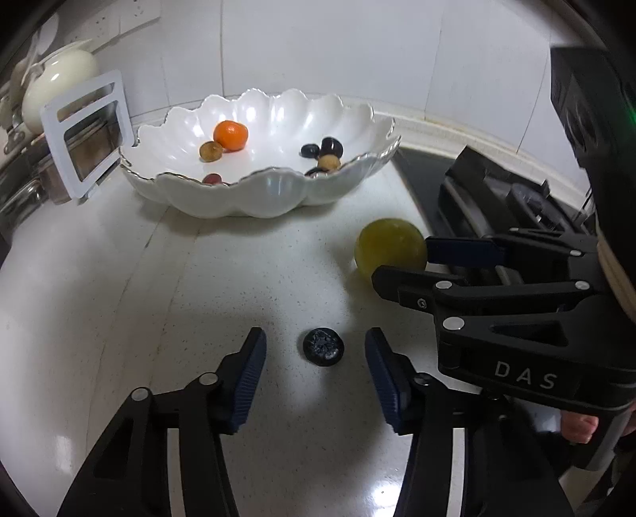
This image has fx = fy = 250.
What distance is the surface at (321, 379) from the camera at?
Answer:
Estimated at 125mm.
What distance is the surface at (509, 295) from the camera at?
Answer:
Estimated at 65mm.
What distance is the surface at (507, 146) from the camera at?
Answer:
Estimated at 344mm.
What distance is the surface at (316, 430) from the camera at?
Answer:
Estimated at 107mm.
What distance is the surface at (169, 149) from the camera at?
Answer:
Estimated at 225mm.
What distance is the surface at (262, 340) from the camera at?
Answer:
Estimated at 111mm.
